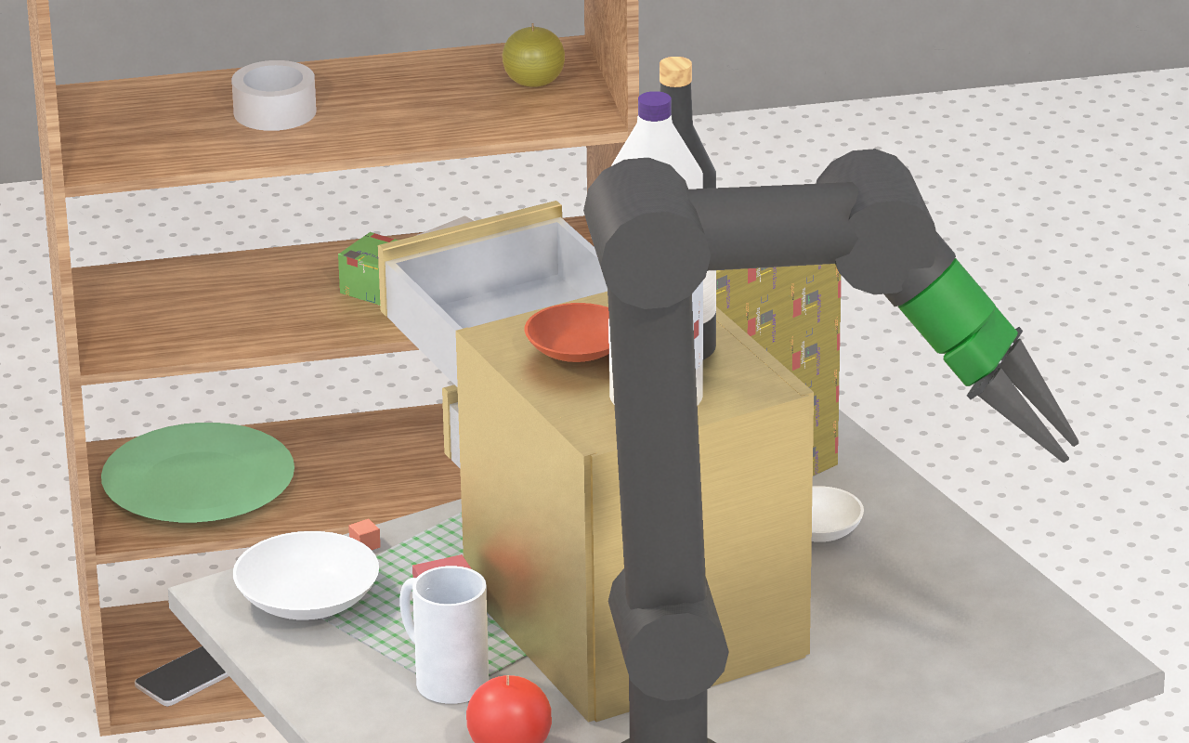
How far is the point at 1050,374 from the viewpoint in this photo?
6407 millimetres

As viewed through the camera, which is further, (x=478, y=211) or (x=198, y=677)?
(x=478, y=211)

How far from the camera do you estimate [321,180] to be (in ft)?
22.955

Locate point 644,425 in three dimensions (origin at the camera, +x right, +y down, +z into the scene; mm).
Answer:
(43, 48, 3678)

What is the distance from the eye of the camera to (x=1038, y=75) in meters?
7.279

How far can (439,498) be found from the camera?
5.578 metres

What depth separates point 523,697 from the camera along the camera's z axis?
3.940 m

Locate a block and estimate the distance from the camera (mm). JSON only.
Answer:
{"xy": [366, 533], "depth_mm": 4284}

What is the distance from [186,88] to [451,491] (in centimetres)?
64.4

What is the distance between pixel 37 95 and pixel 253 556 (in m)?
1.304

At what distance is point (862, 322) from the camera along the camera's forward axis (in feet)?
21.506

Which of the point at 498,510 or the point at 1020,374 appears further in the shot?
the point at 498,510

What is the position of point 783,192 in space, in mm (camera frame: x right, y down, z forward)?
(165, -156, 3676)

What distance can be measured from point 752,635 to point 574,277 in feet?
1.558

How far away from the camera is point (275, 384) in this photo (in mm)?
6413

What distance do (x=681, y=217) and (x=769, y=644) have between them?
0.663m

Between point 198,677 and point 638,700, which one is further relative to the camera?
point 198,677

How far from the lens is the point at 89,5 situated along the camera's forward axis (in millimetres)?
6874
